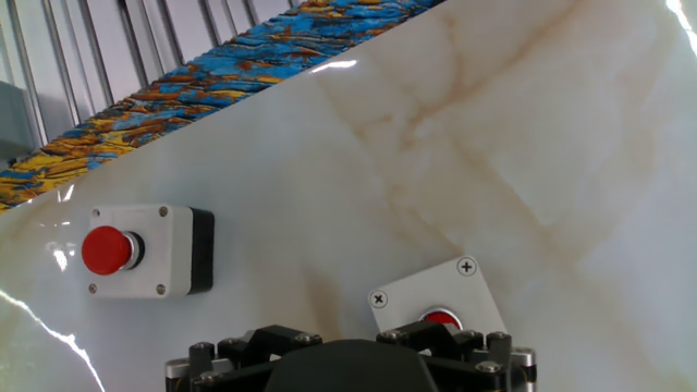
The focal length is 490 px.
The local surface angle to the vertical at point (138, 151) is 90°.
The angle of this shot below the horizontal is 76°.
